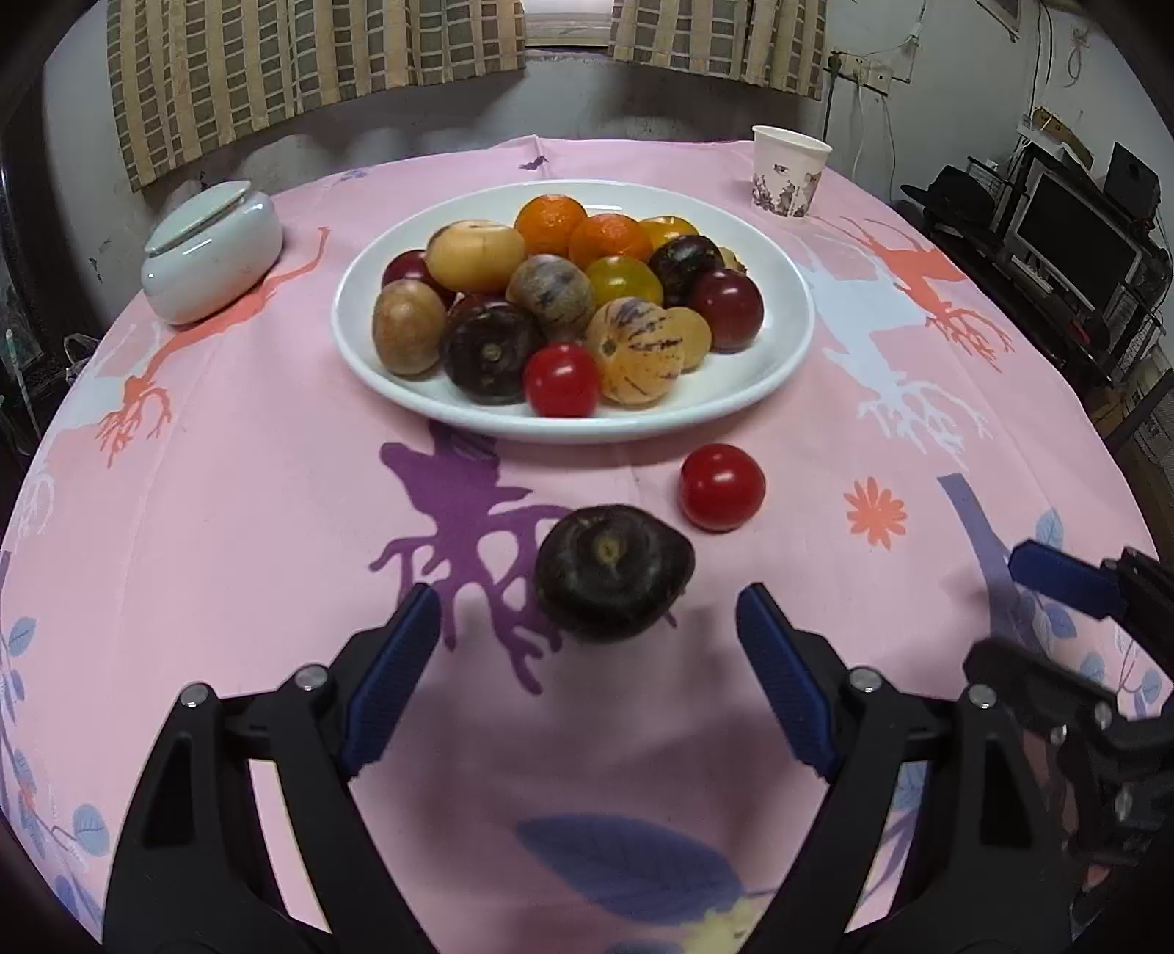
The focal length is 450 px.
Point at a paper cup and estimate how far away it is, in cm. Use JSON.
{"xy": [789, 172], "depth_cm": 29.2}
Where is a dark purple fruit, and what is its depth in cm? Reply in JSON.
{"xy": [614, 574], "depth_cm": 12.9}
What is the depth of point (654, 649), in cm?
13.6
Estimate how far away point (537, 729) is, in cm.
12.0
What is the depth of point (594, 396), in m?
0.165
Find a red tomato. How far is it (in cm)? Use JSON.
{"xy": [723, 488], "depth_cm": 15.0}
